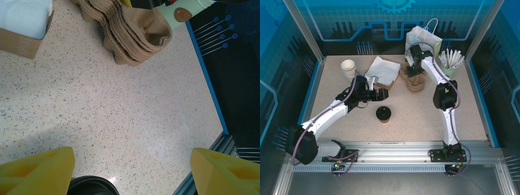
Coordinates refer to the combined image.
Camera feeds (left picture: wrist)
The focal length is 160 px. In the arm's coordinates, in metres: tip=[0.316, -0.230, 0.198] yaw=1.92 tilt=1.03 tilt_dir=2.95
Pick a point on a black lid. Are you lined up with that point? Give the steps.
Black lid: at (91, 186)
Going straight down, the gripper lands at: (49, 153)
Gap right in the image: about 0.021 m
Gap up in the image: about -0.030 m
Image right, in the arm's axes = (cos(yaw), sin(yaw)) = (cos(1.92), sin(1.92)) = (-0.342, 0.940)
Image up, in the arm's axes = (-sin(yaw), cos(yaw)) = (-0.940, -0.342)
Move = gap right * image right + gap up * image up = 0.021 * (-0.342, 0.940) + (-0.030) * (-0.940, -0.342) = (0.021, 0.030) m
New position = tip + move = (0.316, -0.230) + (0.021, 0.030) = (0.337, -0.200) m
Distance to move = sqrt(0.021^2 + 0.030^2) = 0.037 m
Lined up (within 0.02 m)? 0.037 >= 0.02, so no
